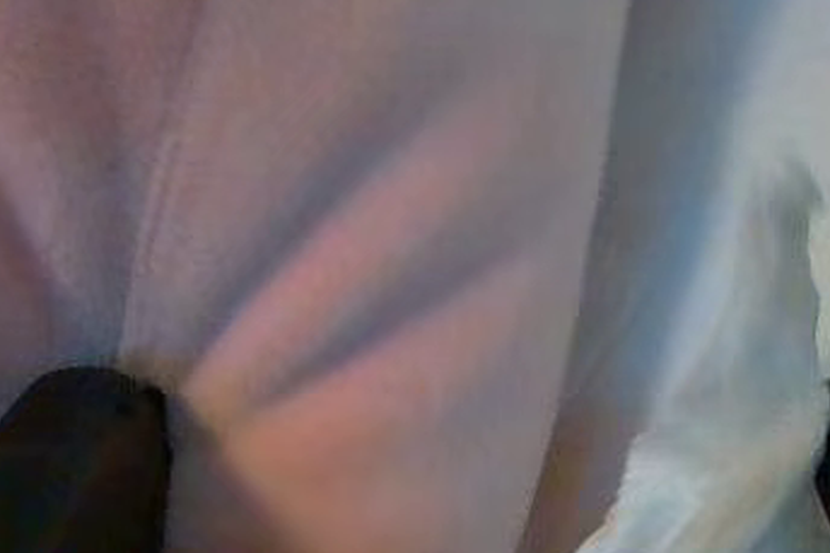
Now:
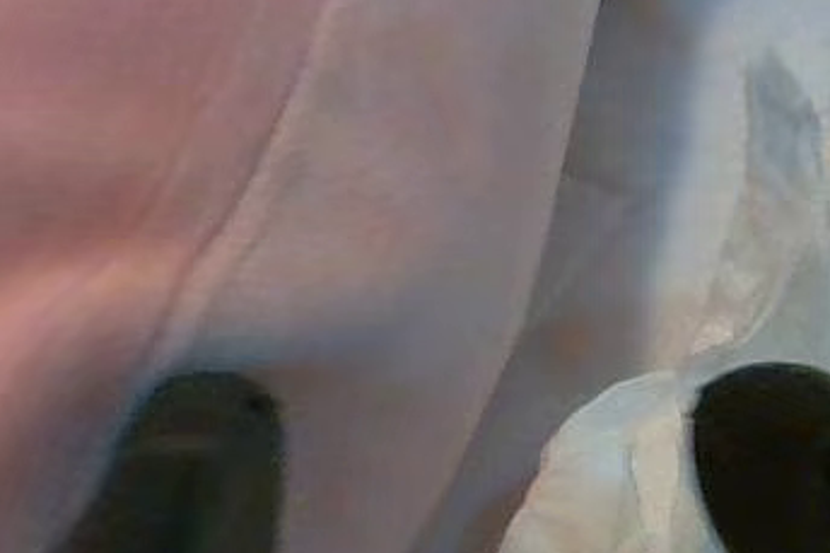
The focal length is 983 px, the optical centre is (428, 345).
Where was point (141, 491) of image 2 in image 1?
on the gripper
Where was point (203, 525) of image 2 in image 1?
on the gripper
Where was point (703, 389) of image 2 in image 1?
on the gripper
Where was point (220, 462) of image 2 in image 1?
on the gripper
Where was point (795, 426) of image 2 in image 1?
on the gripper
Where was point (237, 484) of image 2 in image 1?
on the gripper
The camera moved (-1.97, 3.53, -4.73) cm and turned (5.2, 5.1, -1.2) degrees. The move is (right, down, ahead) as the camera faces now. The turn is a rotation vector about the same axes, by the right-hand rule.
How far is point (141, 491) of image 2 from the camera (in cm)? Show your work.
Same point in image 1: it moves with the camera, so can't triangulate
Depth by eye ≈ 7.5 cm
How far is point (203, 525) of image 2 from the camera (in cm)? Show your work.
Same point in image 1: it moves with the camera, so can't triangulate
Depth by eye ≈ 7.3 cm
